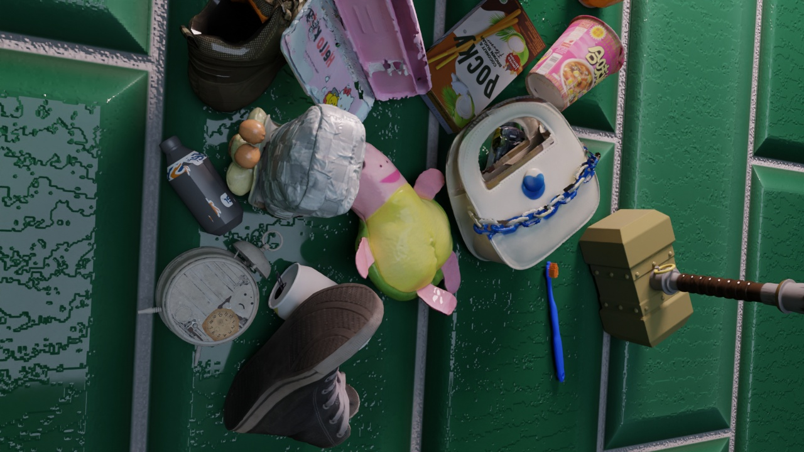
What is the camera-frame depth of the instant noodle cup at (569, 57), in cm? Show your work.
Edge pixels: (611, 27), (548, 102)
Actual size parallel to the image plane ~ 13.5 cm
Size in the image = sqrt((611 - 548)**2 + (102 - 27)**2) = 98 px
Focal length ~ 580 px
Depth = focal length * actual size / size in the image = 580 * 13.5 / 98 = 79.9 cm
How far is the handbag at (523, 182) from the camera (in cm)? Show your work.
Edge pixels: (459, 231), (577, 135)
Actual size parallel to the image plane ~ 19.2 cm
Size in the image = sqrt((577 - 459)**2 + (231 - 135)**2) = 152 px
Depth = focal length * actual size / size in the image = 580 * 19.2 / 152 = 73.3 cm
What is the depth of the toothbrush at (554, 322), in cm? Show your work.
Edge pixels: (550, 261), (558, 380)
Actual size parallel to the image plane ~ 17.5 cm
Size in the image = sqrt((558 - 550)**2 + (380 - 261)**2) = 119 px
Depth = focal length * actual size / size in the image = 580 * 17.5 / 119 = 85.3 cm
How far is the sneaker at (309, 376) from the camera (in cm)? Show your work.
Edge pixels: (344, 283), (300, 441)
Actual size parallel to the image plane ~ 17.2 cm
Size in the image = sqrt((344 - 300)**2 + (441 - 283)**2) = 164 px
Depth = focal length * actual size / size in the image = 580 * 17.2 / 164 = 60.8 cm
